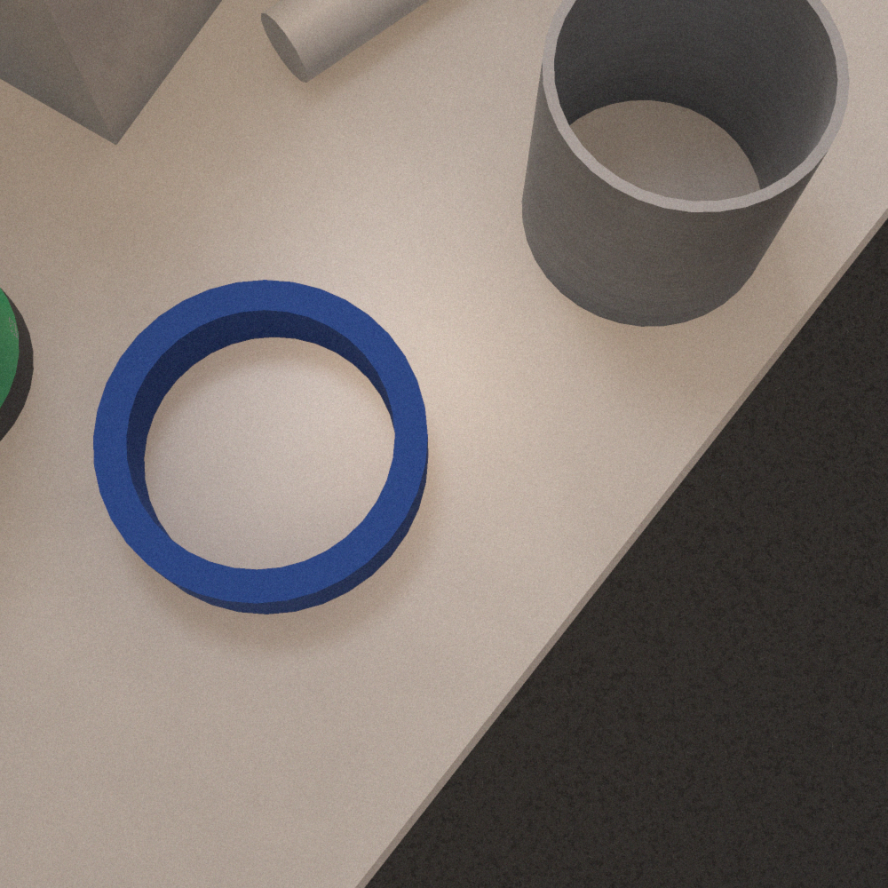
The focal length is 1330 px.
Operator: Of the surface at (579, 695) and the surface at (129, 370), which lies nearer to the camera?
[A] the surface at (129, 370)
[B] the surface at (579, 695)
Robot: [A] the surface at (129, 370)
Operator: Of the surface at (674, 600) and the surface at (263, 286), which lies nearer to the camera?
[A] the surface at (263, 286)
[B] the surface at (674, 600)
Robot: [A] the surface at (263, 286)
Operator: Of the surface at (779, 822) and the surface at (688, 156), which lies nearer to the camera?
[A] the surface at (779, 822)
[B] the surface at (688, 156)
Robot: [B] the surface at (688, 156)
